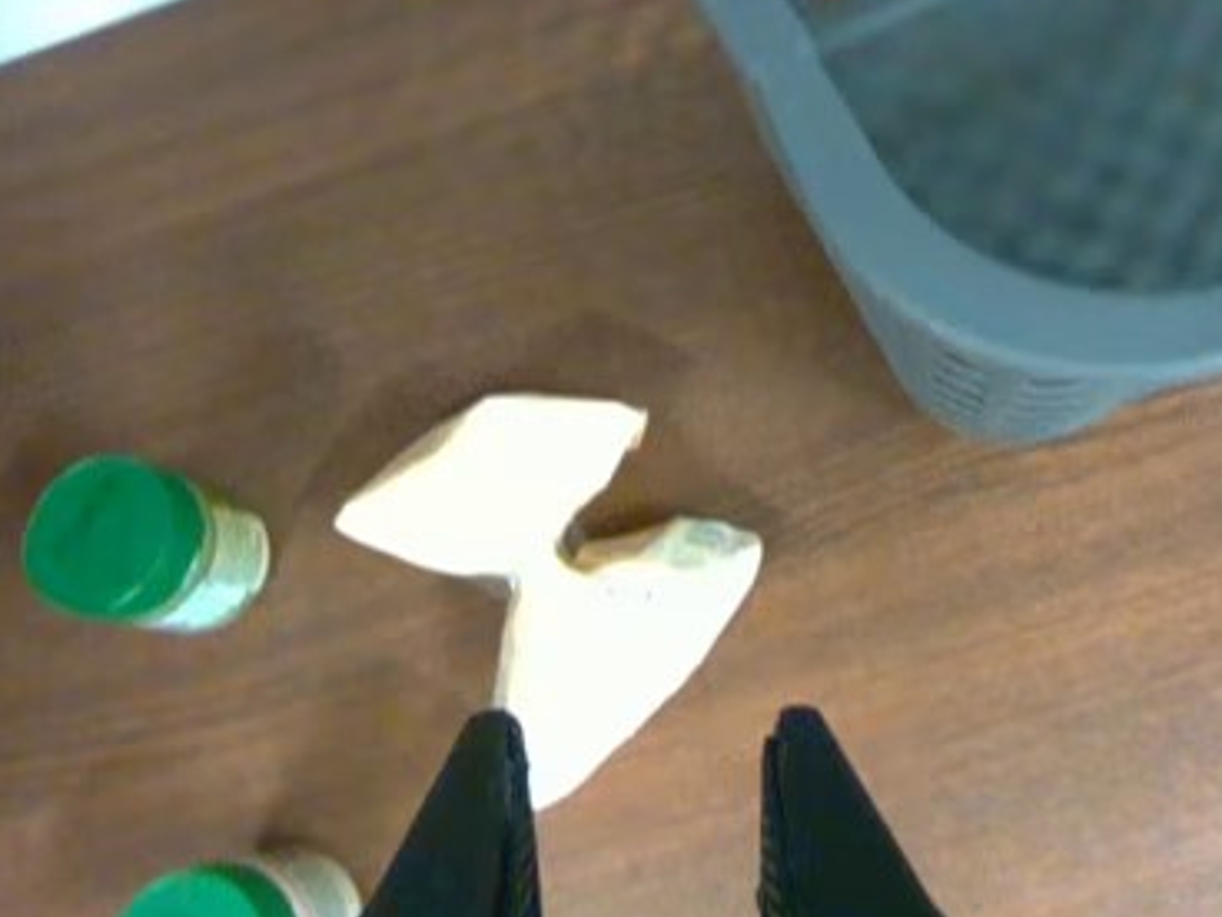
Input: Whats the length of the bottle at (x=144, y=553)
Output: I make the bottle at (x=144, y=553) about 97 mm.
